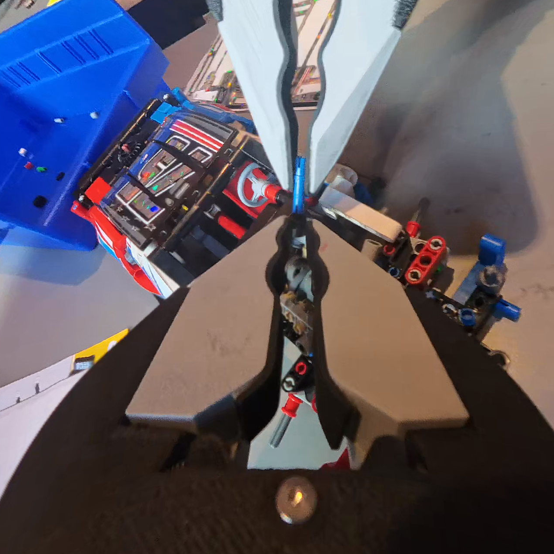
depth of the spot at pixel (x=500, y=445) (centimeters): 6
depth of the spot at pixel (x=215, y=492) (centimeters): 5
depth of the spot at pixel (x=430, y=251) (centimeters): 14
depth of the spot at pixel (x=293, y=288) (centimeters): 15
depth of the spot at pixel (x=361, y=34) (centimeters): 11
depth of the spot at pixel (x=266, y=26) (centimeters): 11
